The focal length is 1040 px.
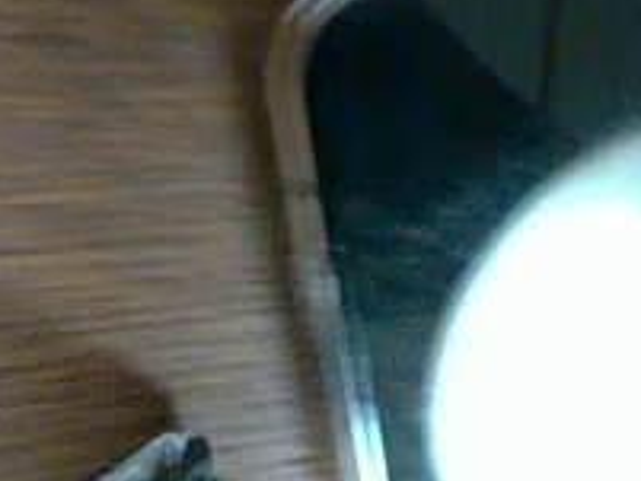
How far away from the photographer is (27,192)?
96mm

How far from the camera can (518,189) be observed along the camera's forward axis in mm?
96

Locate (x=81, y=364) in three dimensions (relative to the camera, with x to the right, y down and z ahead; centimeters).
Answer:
(-2.0, 1.1, 10.4)

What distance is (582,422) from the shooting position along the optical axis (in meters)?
0.111

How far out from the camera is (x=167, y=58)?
9.5 cm

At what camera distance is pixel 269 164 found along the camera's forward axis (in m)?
0.100

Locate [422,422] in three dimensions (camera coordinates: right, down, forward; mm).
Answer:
(10, 18, 106)

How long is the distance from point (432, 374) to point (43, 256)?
0.036m

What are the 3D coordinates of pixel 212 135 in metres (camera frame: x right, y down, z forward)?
(-0.009, -0.010, 0.098)

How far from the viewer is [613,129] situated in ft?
0.316

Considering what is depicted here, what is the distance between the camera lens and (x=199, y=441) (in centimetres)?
10.9

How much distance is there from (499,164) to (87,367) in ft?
0.137

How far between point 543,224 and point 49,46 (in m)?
0.046

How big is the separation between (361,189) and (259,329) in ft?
0.069

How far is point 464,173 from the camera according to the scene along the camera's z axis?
94 millimetres

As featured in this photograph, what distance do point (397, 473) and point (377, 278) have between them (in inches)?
0.89

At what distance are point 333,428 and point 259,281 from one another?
1.7 centimetres

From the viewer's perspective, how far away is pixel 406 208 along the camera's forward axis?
0.311 feet
